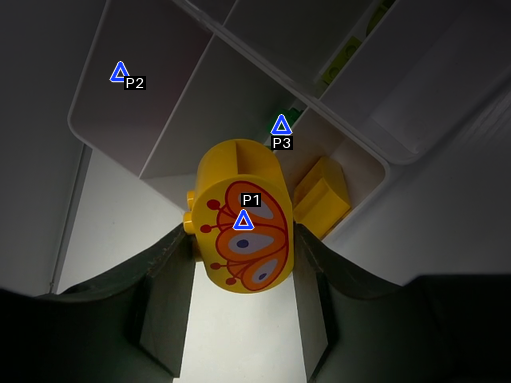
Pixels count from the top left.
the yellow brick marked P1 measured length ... 68 millimetres
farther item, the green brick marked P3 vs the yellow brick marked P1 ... the green brick
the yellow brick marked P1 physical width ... 44 millimetres
